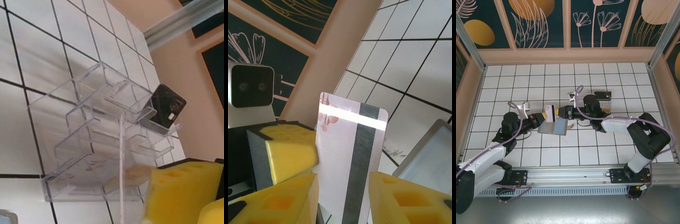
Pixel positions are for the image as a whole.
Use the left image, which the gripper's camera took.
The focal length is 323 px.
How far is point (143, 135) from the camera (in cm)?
39.8
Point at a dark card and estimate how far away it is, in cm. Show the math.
Pixel: (165, 107)
Edges: (149, 129), (173, 91)
Size in pixels = sqrt((173 - 149)^2 + (129 - 91)^2) = 45 px
Real size ≈ 5.7 cm
Depth = focal length * real size / size in pixels = 323 * 5.7 / 45 = 40.9 cm
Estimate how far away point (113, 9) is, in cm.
69.4
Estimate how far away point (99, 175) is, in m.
0.362
